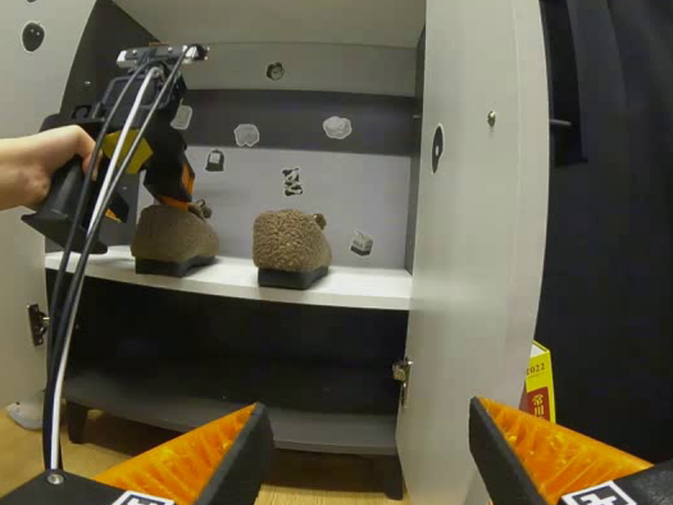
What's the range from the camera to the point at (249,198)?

73.1 cm

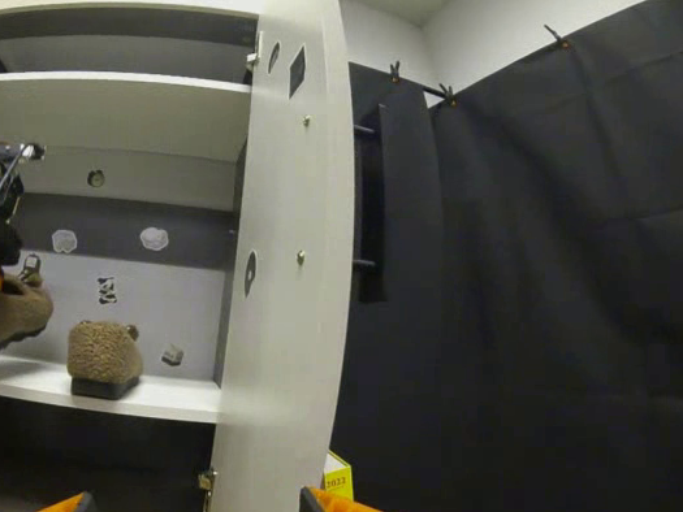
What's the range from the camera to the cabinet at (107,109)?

53.5 cm

